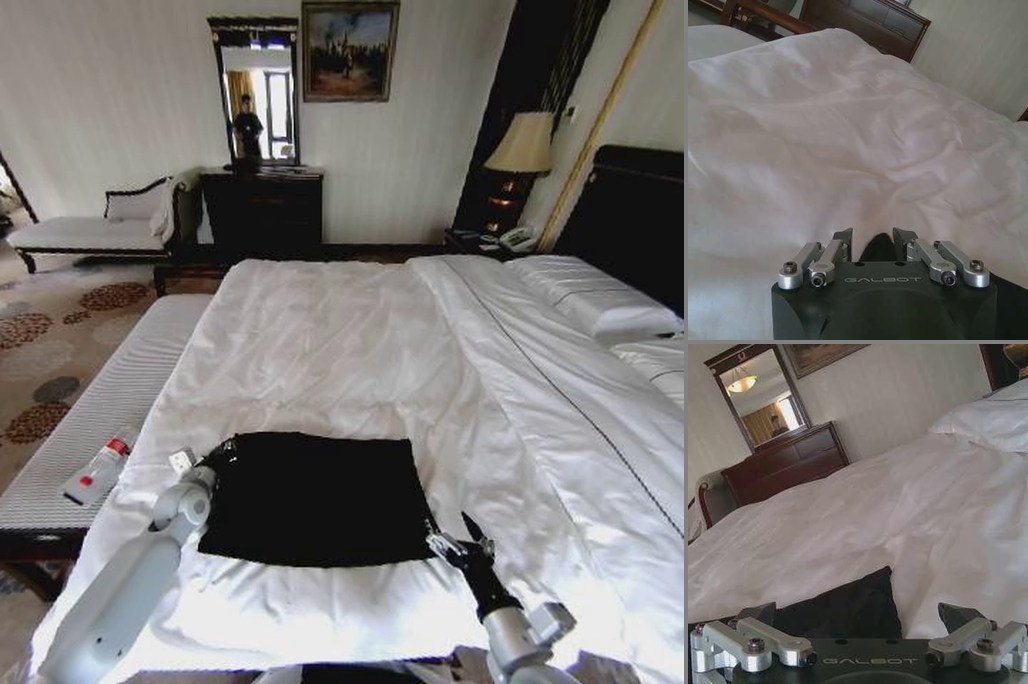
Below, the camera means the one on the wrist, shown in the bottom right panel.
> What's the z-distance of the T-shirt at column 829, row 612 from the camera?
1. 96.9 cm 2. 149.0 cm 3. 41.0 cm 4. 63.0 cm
3
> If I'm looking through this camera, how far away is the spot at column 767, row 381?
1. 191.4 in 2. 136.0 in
2
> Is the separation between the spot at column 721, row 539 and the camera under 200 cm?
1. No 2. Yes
2
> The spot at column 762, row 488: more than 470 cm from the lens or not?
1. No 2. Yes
1
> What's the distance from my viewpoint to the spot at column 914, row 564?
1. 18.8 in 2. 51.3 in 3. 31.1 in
1
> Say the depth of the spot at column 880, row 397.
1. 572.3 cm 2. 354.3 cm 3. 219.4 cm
2
